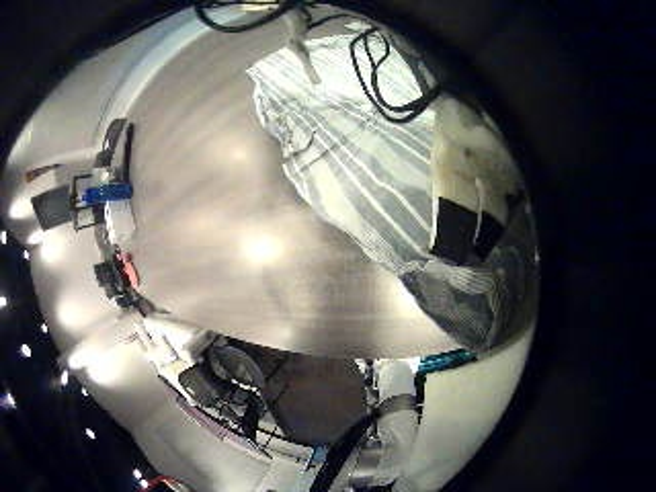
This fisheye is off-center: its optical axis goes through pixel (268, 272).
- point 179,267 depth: 44cm.
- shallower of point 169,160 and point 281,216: Point 281,216.
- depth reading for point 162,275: 52cm.
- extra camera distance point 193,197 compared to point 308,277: 6cm.
